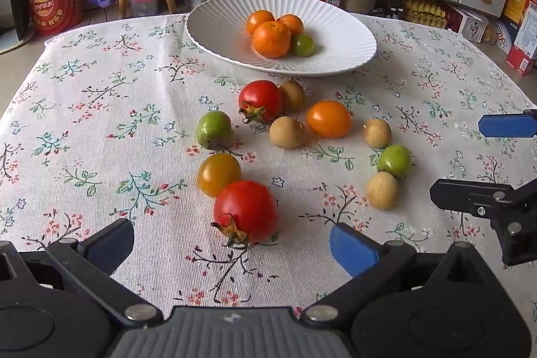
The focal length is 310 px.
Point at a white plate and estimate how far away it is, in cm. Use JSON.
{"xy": [345, 44], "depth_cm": 31.8}
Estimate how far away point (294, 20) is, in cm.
32.9
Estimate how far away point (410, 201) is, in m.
0.21
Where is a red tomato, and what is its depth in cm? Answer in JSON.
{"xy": [244, 209], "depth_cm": 17.2}
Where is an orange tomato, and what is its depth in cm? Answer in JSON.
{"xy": [329, 118], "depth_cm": 24.1}
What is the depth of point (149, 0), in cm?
112.7
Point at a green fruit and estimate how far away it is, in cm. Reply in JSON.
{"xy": [215, 126], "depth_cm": 23.0}
